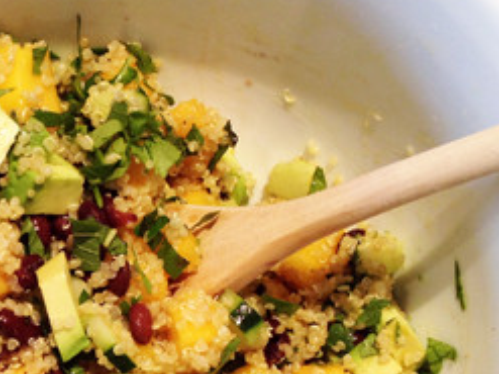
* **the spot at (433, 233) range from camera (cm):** 45
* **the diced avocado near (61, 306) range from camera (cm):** 42
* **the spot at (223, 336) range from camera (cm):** 43
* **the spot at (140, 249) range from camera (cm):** 44
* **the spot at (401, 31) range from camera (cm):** 42
